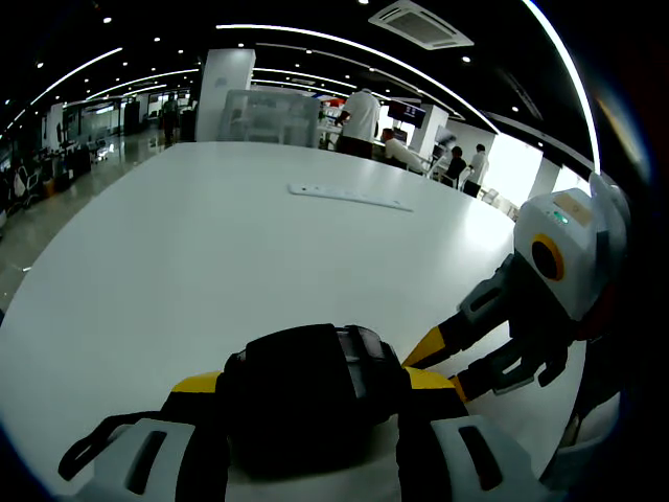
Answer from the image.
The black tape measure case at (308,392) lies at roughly 6.1 cm from the camera.
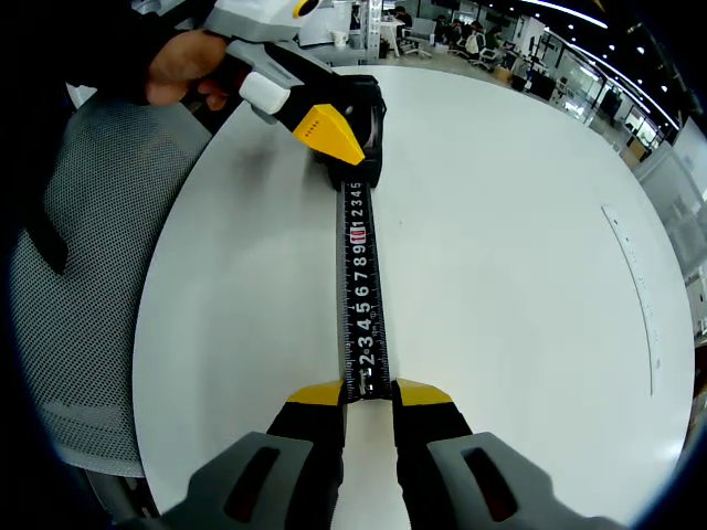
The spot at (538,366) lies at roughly 12.5 cm from the camera.
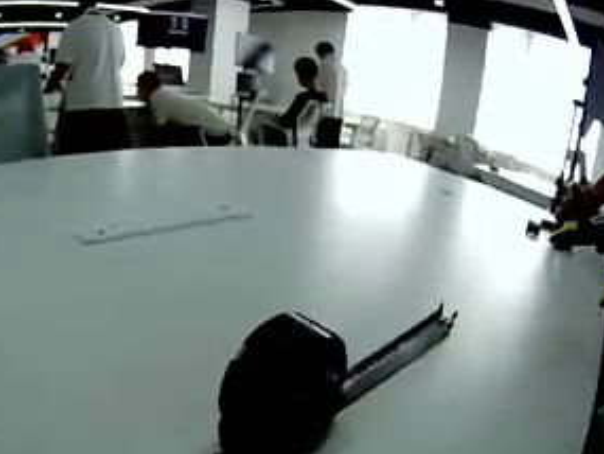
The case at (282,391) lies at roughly 23.5 cm from the camera.
